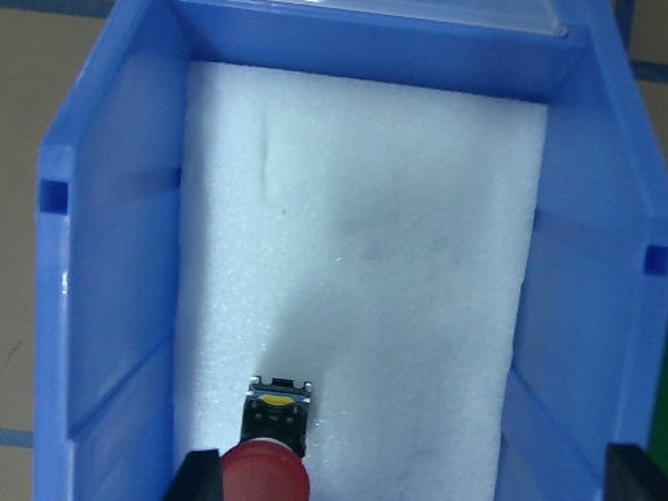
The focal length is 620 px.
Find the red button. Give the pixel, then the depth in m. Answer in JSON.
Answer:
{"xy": [264, 489], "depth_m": 0.243}

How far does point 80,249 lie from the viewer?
209 millimetres

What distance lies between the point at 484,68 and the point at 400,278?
10.6cm

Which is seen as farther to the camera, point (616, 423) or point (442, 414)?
point (442, 414)

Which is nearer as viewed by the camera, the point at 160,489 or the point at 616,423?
the point at 616,423

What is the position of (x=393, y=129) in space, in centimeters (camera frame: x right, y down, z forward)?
(2.9, -5.8, 29.6)

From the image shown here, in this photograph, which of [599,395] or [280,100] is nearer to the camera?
[599,395]

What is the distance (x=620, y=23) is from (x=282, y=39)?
6.99 inches

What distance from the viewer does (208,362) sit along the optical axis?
314 millimetres

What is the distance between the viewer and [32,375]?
353 millimetres

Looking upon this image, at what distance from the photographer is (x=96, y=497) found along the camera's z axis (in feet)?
0.791

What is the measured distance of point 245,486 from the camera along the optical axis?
0.796 ft

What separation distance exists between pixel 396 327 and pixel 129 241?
0.133 metres

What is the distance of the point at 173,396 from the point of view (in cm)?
31.9

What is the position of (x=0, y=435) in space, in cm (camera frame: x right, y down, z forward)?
(-18.7, 10.4, 35.9)

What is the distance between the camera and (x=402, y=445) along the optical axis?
31.9cm

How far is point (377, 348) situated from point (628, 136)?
15.4 cm

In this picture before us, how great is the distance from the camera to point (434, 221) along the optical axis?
0.989ft
